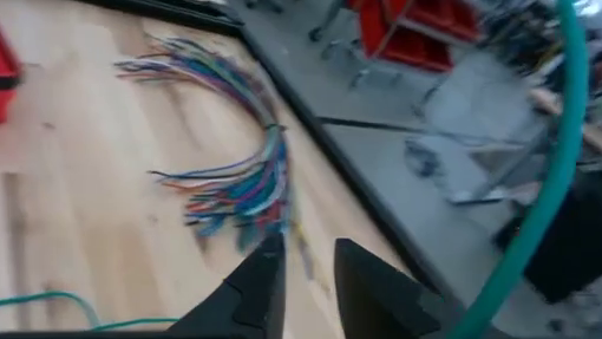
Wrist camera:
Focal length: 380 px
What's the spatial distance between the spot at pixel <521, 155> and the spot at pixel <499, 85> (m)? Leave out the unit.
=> 3.20
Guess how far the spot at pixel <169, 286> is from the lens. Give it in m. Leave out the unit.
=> 0.27
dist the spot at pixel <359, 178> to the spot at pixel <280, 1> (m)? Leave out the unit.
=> 3.63
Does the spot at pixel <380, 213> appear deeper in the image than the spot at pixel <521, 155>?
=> No
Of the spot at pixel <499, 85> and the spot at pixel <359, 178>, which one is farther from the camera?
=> spot at pixel <499, 85>
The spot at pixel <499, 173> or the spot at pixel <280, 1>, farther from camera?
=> spot at pixel <280, 1>
